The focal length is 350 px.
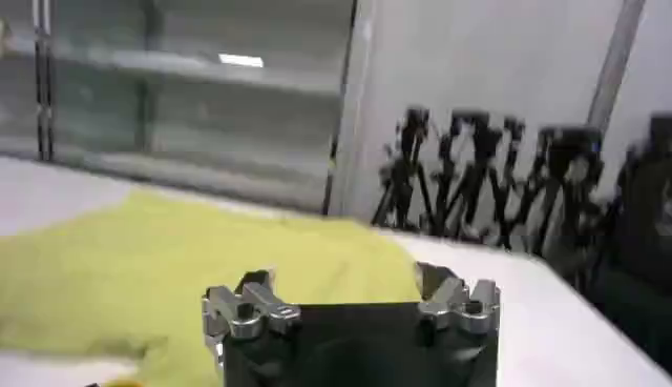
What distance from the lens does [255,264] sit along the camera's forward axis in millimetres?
386

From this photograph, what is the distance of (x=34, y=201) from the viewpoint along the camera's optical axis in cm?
46.9

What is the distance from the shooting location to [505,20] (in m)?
1.01

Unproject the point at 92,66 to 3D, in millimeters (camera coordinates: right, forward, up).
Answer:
(-814, 1133, 438)

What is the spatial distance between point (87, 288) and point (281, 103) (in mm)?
894

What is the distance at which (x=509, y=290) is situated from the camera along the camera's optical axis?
0.40m

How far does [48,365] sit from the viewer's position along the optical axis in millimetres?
225

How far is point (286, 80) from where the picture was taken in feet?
3.56

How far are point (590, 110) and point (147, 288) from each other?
1244 mm

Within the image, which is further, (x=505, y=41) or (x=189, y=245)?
(x=505, y=41)

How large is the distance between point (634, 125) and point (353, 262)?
1104 millimetres

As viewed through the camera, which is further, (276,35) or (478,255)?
(276,35)

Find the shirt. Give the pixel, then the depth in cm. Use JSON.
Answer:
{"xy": [200, 252], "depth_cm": 39.3}

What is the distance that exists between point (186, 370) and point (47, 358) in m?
0.09

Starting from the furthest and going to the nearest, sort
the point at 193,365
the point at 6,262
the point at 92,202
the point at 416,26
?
the point at 416,26 > the point at 92,202 > the point at 6,262 > the point at 193,365

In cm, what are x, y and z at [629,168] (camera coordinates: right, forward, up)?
(78.0, 92.6, 8.4)

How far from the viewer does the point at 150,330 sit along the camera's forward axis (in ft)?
0.86

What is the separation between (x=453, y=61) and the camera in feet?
3.43
